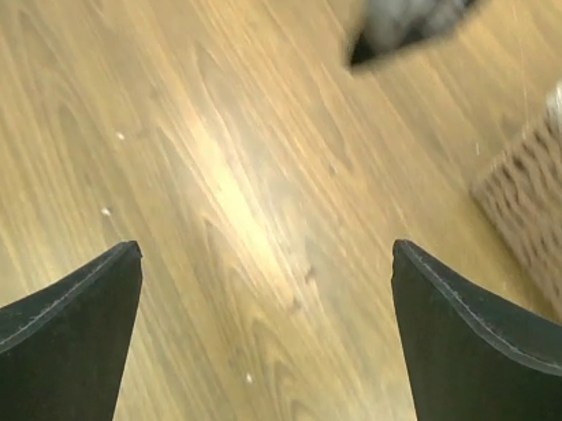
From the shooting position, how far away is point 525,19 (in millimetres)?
520

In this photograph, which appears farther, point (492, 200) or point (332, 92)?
point (332, 92)

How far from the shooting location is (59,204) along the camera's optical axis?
45.2cm

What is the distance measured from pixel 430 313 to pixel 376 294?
32.4 centimetres

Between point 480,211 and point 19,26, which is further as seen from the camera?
point 19,26

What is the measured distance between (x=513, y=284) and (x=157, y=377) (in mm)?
287

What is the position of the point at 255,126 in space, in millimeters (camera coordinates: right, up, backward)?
(-23, 75, -477)

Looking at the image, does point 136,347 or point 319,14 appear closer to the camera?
point 136,347

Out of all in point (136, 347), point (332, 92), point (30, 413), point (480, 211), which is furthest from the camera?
point (332, 92)

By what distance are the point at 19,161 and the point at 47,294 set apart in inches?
15.97

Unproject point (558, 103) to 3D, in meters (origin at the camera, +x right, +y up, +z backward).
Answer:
(0.164, 0.063, -0.311)

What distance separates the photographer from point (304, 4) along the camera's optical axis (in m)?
0.52

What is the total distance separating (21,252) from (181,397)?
0.18 meters

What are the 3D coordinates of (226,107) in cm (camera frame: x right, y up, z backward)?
(-4.9, 9.4, -48.4)

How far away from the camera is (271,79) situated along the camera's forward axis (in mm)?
493

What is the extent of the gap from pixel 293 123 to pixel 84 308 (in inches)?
15.18

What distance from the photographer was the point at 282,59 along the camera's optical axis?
50.1 centimetres

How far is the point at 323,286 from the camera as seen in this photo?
430 millimetres

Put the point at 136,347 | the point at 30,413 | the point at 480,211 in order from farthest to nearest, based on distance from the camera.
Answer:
1. the point at 480,211
2. the point at 136,347
3. the point at 30,413

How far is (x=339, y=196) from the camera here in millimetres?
456

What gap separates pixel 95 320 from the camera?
115 mm

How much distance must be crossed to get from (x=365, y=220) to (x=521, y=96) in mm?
196

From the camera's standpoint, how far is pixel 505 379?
0.07 metres
